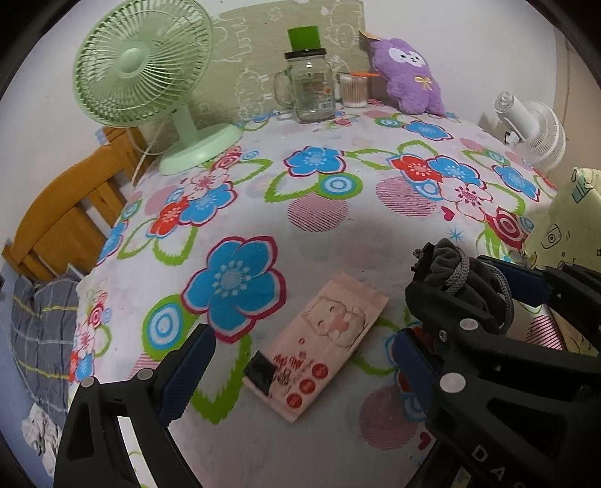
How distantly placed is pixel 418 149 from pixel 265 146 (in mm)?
220

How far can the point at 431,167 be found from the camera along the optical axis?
22.5cm

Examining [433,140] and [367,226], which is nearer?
[367,226]

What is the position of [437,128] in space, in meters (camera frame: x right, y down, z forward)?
(0.233, -0.233, 0.302)

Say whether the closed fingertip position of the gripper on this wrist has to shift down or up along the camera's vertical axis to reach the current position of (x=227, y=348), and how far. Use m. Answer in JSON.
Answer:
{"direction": "down", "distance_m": 0.020}

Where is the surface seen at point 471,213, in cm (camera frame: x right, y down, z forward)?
(16.1, -4.7, 17.4)

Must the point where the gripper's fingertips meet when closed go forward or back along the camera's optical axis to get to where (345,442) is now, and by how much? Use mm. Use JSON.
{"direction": "back", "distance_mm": 38}

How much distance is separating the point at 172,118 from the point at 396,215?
1.274 feet

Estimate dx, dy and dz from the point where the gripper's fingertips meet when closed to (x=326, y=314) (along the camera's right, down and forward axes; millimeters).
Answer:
(14, -5, 1)

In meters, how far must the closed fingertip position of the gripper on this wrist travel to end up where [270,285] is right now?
0.04

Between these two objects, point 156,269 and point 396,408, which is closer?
point 396,408

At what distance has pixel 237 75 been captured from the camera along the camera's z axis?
35.6 cm

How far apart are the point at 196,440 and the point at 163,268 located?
15.2cm

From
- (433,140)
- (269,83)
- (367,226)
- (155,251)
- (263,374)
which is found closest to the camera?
(263,374)

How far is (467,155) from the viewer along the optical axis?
24.0 centimetres

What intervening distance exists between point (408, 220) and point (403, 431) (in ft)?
0.52

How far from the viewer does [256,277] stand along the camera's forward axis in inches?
6.59

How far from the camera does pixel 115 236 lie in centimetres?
24.7

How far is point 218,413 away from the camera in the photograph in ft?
0.36

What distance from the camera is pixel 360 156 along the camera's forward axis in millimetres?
253

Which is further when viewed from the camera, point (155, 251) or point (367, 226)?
point (155, 251)

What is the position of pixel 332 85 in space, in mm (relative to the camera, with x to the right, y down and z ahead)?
(52, -307, 312)

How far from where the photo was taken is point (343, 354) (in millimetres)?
116

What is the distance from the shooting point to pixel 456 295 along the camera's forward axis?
88 millimetres

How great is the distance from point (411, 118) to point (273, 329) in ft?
1.41

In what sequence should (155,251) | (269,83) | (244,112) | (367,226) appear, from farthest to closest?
(244,112) > (269,83) > (155,251) > (367,226)

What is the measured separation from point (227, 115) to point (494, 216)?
521 mm
